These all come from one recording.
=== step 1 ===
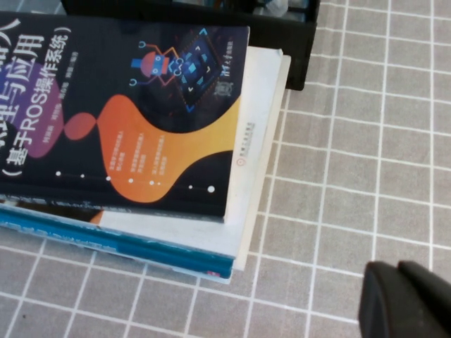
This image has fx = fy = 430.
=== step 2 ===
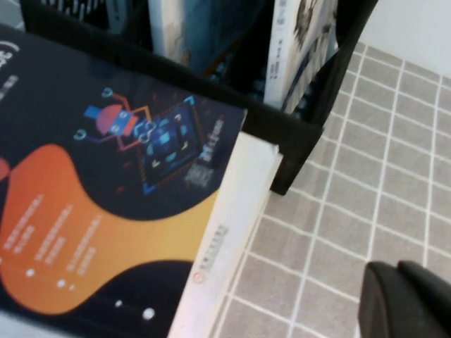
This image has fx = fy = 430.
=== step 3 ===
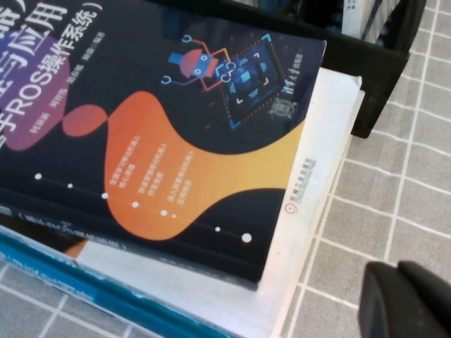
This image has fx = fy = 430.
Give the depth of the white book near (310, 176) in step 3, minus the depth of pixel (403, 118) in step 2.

-226 mm

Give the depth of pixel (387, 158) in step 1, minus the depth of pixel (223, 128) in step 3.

175 mm

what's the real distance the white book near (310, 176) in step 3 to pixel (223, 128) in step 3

58 mm

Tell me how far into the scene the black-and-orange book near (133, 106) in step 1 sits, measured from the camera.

337 mm

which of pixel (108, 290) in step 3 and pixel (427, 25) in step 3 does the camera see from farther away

pixel (427, 25) in step 3

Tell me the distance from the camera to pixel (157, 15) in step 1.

407 mm

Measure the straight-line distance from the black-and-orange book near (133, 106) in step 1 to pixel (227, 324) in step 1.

194 mm

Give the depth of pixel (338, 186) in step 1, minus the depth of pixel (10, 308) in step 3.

128 mm

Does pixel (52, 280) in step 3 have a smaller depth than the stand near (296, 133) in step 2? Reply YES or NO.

YES

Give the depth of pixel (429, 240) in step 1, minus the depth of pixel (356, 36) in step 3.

53 mm

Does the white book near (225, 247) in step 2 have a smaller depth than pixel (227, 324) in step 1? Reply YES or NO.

YES

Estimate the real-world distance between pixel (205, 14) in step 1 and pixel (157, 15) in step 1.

49 mm

